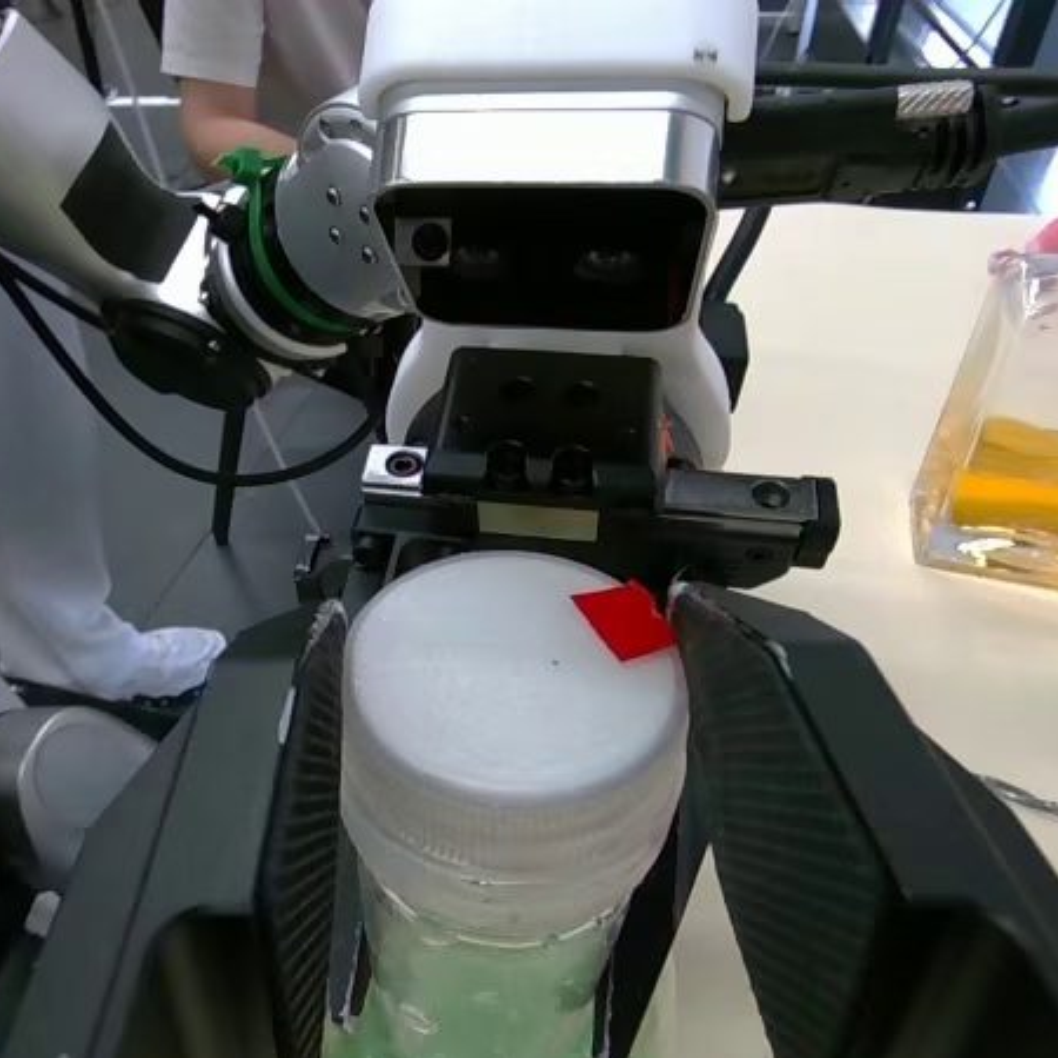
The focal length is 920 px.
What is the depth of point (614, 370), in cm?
14.3
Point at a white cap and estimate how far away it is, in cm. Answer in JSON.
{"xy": [513, 758], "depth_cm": 9.1}
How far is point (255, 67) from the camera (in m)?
0.889
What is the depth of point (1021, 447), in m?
0.337
